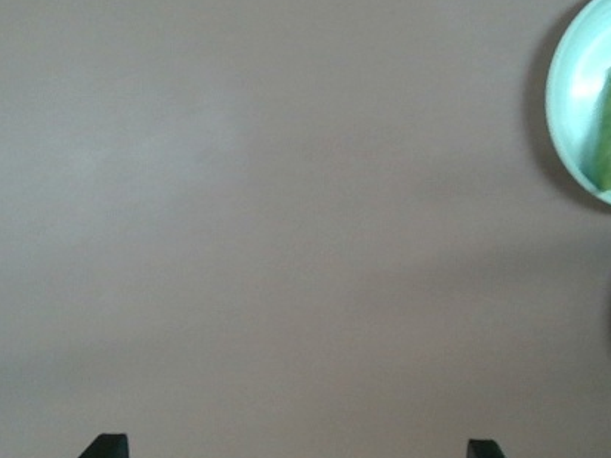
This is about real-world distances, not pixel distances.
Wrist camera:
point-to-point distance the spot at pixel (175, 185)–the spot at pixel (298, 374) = 8.0 inches
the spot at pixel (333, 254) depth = 20.2 inches
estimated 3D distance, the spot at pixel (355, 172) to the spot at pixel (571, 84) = 7.8 inches
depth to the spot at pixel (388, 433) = 20.7 inches
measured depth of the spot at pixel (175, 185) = 20.1 inches
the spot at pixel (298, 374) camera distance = 20.6 inches
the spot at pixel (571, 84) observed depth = 18.8 inches
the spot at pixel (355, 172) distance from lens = 19.8 inches
